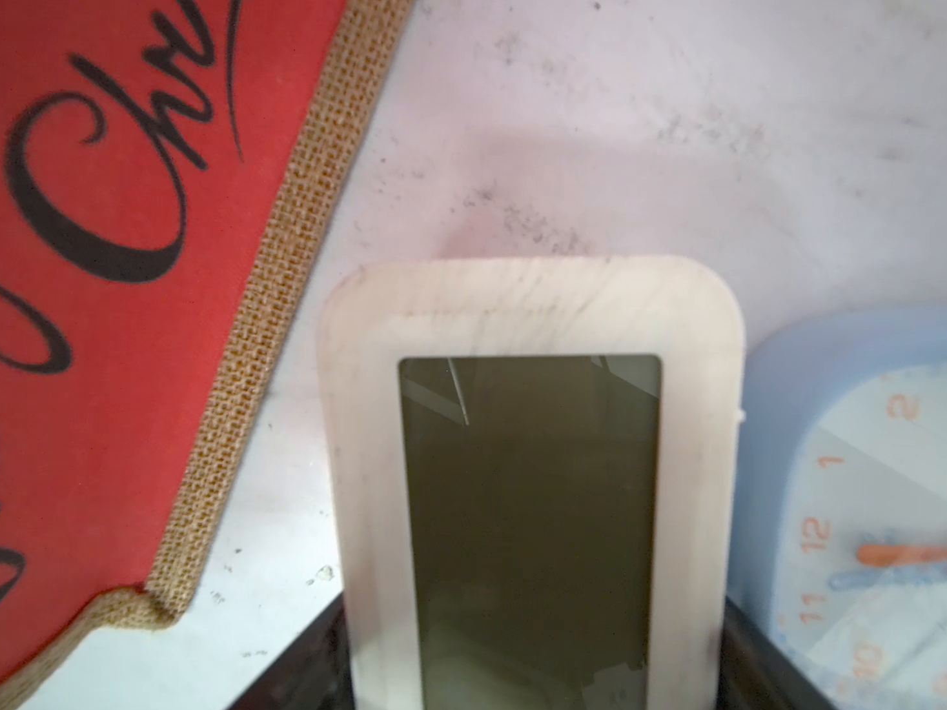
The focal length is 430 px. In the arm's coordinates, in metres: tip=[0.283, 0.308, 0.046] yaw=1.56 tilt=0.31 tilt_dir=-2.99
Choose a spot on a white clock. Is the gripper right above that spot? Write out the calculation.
White clock: pixel (532, 301)
Where the gripper would land: (538, 536)
Error right in the image ≈ 0.000 m
Error up in the image ≈ 0.064 m
Image right, in the arm's axes = (cos(yaw), sin(yaw)) = (cos(1.56), sin(1.56)) = (0.011, 1.000)
Image up, in the arm's axes = (-sin(yaw), cos(yaw)) = (-1.000, 0.011)
Move = error right × image right + error up × image up = 0.000 × (0.011, 1.000) + 0.064 × (-1.000, 0.011) = (-0.064, 0.001) m
Goal = tip + move = (0.283, 0.308) + (-0.064, 0.001) = (0.219, 0.309) m
Length of the move = √((-0.064)² + 0.001²) = 0.064 m
Lined up (within 0.02 m)? 0.064 ≥ 0.02, so no
